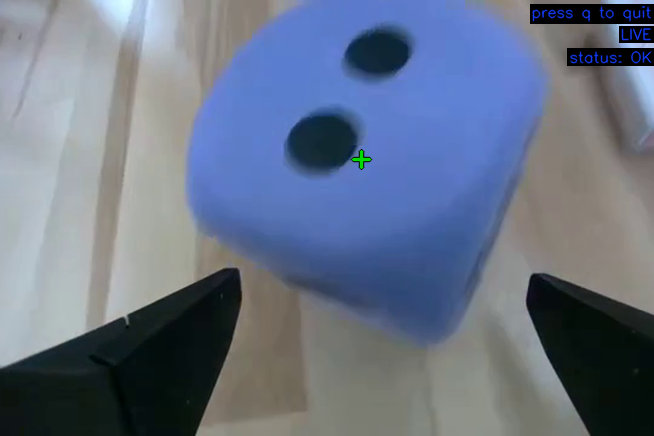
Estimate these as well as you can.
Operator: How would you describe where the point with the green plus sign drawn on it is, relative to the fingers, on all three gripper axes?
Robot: 0.8 centimeters to the left / 3.8 centimeters up / 1.0 centimeters back
